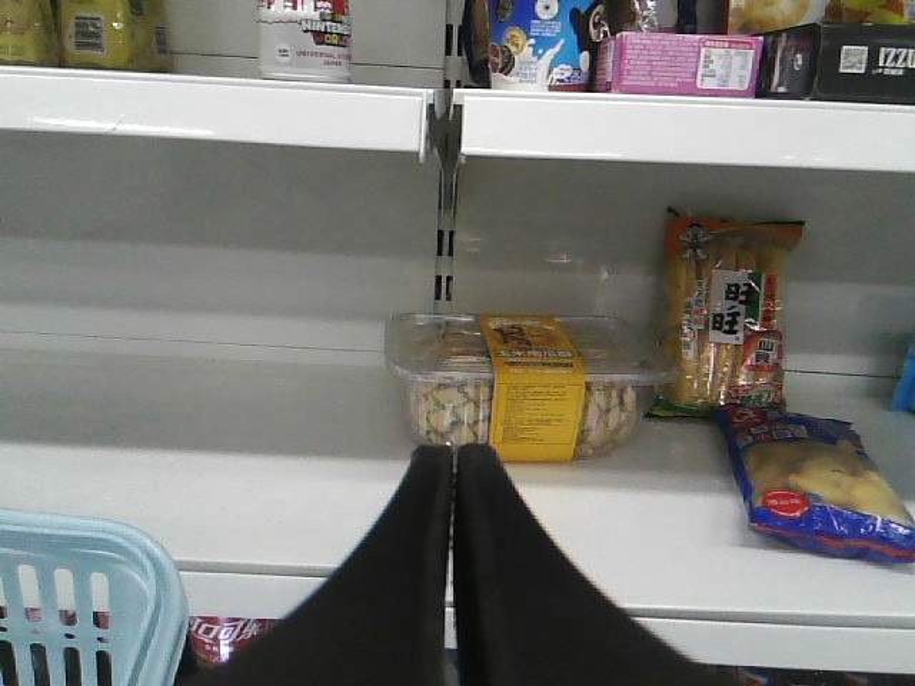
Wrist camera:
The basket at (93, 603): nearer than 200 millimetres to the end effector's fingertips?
no
